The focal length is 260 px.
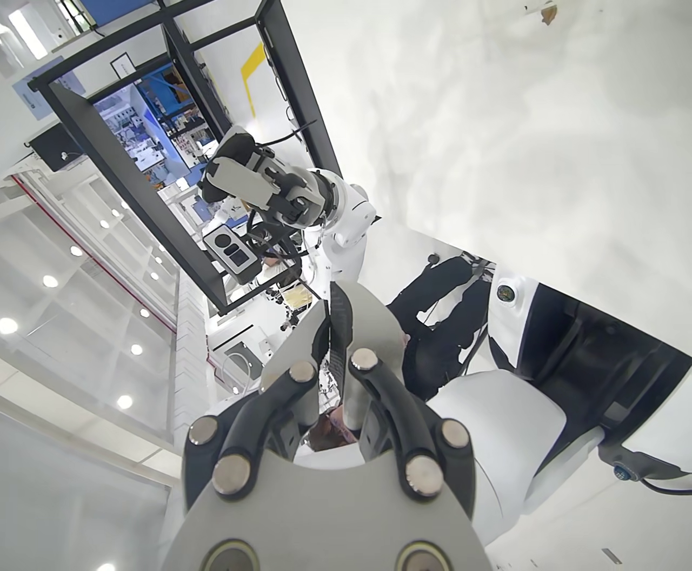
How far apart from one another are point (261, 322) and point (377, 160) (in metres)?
4.67

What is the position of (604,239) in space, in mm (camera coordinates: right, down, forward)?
(232, -40, 201)

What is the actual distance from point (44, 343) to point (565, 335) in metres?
4.02

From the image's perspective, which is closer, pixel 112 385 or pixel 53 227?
pixel 112 385

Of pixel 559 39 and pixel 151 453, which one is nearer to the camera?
pixel 559 39

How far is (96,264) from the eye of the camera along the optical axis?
148.90 inches

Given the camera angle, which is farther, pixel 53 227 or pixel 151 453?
pixel 53 227

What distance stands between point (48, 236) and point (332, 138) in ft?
15.33

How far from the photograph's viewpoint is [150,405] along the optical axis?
3267 millimetres

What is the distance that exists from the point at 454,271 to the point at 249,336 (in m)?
4.41

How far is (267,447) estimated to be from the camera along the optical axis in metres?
0.07

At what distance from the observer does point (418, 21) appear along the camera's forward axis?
0.23 m

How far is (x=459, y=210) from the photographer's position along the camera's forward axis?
339mm

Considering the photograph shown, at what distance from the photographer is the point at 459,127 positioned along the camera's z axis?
26.6 centimetres

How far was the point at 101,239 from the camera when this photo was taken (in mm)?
3881

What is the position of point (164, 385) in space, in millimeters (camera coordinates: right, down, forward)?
(-2390, 1426, 3673)

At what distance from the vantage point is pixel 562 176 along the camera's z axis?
0.673ft

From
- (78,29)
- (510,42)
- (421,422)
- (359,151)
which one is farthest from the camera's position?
(78,29)

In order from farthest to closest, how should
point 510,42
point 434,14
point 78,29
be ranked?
point 78,29 → point 434,14 → point 510,42

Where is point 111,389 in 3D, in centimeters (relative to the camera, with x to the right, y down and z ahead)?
(-252.7, 118.7, 290.5)

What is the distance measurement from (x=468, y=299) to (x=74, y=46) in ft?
15.60

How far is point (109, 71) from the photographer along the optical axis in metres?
2.59

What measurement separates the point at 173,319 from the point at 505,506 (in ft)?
16.54
